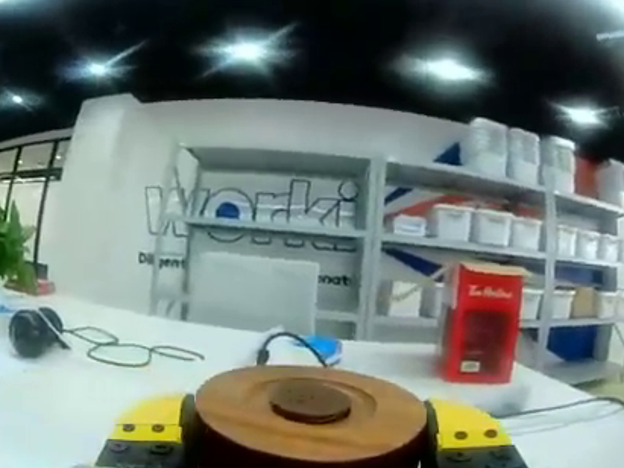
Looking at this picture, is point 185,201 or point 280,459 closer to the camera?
point 280,459

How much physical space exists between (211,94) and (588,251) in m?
4.022

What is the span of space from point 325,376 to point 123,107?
3.533 metres

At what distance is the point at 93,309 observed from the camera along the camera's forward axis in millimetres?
924

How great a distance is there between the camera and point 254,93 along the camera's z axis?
10.021ft

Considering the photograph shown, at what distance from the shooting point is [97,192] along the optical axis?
8.579 feet

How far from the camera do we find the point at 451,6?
1734 millimetres

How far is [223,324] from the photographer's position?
1118mm

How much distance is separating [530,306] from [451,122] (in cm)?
194.4

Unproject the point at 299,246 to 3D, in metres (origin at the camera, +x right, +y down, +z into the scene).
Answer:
(-0.102, 0.109, 2.713)

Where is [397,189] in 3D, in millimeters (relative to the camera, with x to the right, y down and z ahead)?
(763, -407, 2807)

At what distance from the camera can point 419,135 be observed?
2.894 metres

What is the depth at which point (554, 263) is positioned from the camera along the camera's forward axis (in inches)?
80.82

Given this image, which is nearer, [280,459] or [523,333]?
[280,459]

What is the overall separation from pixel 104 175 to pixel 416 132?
3078 mm

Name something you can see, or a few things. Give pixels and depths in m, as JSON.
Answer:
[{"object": "red box", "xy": [482, 321], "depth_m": 0.604}, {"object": "round wooden lid", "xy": [308, 439], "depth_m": 0.072}]

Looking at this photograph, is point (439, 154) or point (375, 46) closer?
point (375, 46)

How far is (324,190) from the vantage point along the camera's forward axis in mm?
2807
